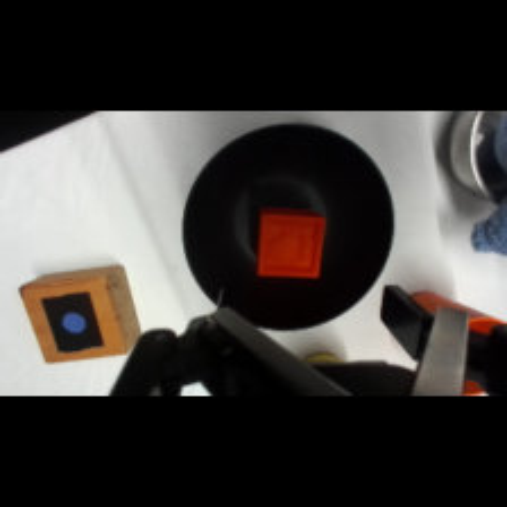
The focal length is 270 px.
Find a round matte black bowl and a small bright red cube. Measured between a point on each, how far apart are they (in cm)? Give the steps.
Round matte black bowl: pixel (322, 170), depth: about 25.6 cm
Small bright red cube: pixel (290, 241), depth: about 21.8 cm
Gap across the image: about 7.6 cm
Depth gap = 25.6 - 21.8 = 3.8 cm
Total distance = sqrt(gap across the image^2 + depth gap^2) = sqrt(7.6^2 + 3.8^2) = 8.5 cm
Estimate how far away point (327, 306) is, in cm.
25.4
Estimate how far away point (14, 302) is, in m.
0.31
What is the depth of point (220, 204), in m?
0.26
